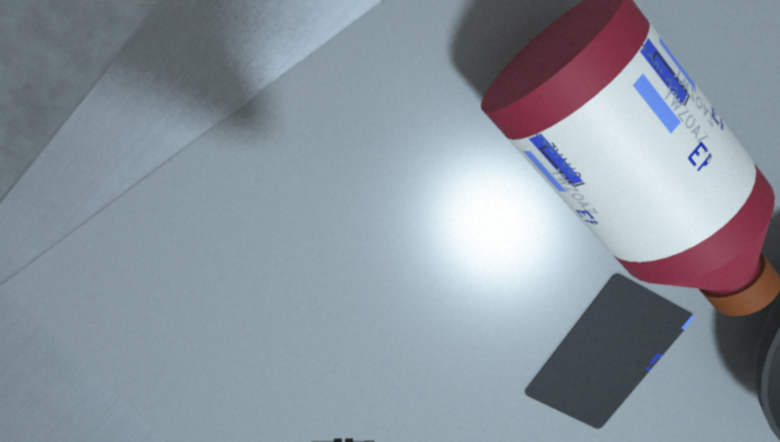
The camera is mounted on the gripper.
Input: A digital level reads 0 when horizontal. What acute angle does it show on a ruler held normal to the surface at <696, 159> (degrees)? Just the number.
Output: 71
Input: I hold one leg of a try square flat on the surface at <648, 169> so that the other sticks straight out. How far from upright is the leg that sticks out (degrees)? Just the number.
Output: 10
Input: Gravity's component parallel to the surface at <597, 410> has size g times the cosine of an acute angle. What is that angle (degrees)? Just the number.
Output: 90
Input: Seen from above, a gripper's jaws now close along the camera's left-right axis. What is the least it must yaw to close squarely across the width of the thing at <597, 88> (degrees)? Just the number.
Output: 40
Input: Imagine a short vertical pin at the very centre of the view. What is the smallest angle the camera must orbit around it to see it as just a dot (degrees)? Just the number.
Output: 20
